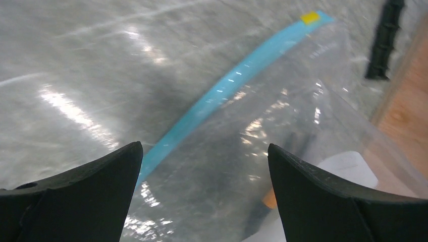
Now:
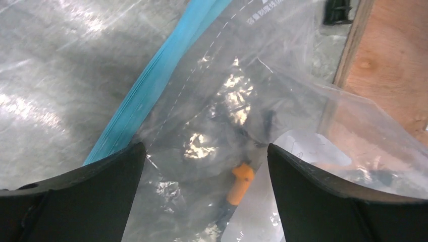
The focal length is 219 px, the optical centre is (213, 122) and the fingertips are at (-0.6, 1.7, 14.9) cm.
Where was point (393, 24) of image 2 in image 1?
[426, 89]
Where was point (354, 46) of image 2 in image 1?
[389, 99]
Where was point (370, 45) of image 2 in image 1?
[403, 101]
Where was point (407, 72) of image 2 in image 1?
out of view
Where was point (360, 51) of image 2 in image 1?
[394, 104]
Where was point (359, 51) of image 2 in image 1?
[393, 104]
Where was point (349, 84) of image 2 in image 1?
[382, 129]
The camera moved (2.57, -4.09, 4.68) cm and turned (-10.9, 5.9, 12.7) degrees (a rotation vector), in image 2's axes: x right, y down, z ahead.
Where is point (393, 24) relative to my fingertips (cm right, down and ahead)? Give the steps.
Same point in image 1: (426, 89)
Lens distortion: small
With the camera's turn undone = (426, 89) rotated by (10.9, -5.9, -12.7) degrees = (382, 6)
Parallax in y = 6 − 24 = -18 px
Pixels from centre = 6 − 122 = -116 px
Depth = (focal length × move down − pixels from centre × move ahead) ÷ parallax = (219 × (-4.09) − (-116) × 4.68) ÷ (-18) = (-895.71 − (-542.88)) ÷ (-18) = -352.83 ÷ (-18) = 19.6 cm
Right of the camera ≈ 16.4 cm
Down from the camera ≈ -8.9 cm
From the fingertips = (right, down, depth) − fingertips = (16.4, -8.9, 19.6) − (-0.6, 1.7, 14.9) = (17.0, -10.6, 4.7) cm
If I closed now, would that point be between the fingertips? no
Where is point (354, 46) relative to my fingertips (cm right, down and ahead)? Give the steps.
Same point in image 1: (389, 99)
Lens distortion: small
With the camera's turn undone = (389, 99) rotated by (10.9, -5.9, -12.7) degrees = (349, 23)
Parallax in y = 23 − 46 = -23 px
Pixels from centre = 23 − 122 = -99 px
Depth = (focal length × move down − pixels from centre × move ahead) ÷ parallax = (219 × (-4.09) − (-99) × 4.68) ÷ (-23) = (-895.71 − (-463.32)) ÷ (-23) = -432.39 ÷ (-23) = 18.8 cm
Right of the camera ≈ 12.3 cm
Down from the camera ≈ -6.7 cm
From the fingertips = (right, down, depth) − fingertips = (12.3, -6.7, 18.8) − (-0.6, 1.7, 14.9) = (12.9, -8.4, 3.9) cm
If I closed now, would that point be between the fingertips? no
